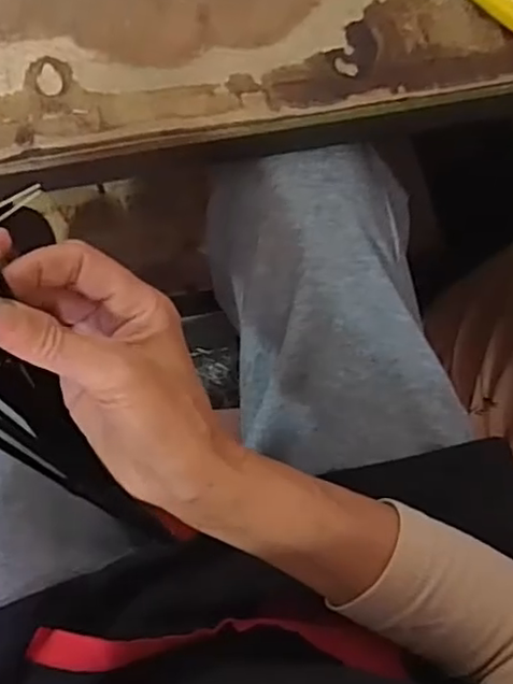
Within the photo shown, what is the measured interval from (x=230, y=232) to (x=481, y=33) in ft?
0.646

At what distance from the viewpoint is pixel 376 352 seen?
44.4 centimetres

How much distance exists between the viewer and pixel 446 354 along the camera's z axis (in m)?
0.863

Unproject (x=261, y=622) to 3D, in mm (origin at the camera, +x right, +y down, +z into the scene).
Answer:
(3, 169, 399)

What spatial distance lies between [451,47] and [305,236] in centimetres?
13.3

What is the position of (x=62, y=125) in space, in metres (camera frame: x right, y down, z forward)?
(-0.106, -0.118, 0.382)

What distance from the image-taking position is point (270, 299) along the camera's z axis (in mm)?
455

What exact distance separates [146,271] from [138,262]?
20mm

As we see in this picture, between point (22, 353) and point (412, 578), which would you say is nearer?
point (22, 353)

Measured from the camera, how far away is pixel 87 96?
384 millimetres

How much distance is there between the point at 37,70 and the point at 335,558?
1.010 feet

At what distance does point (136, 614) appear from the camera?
0.461 m

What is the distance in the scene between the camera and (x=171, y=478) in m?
0.298

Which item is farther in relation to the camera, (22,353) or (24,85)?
(24,85)

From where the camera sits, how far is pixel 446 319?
0.862 metres

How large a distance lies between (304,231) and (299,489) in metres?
0.182

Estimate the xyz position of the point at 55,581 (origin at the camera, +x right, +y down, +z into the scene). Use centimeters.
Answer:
(-13.2, 15.9, 44.2)

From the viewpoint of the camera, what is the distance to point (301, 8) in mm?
395

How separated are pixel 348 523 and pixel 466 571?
0.081 m

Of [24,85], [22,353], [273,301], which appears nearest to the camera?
[22,353]

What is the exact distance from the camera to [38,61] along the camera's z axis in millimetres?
386

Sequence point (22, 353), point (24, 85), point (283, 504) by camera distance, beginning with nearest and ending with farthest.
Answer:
point (22, 353) < point (283, 504) < point (24, 85)

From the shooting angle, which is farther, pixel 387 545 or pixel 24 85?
pixel 24 85
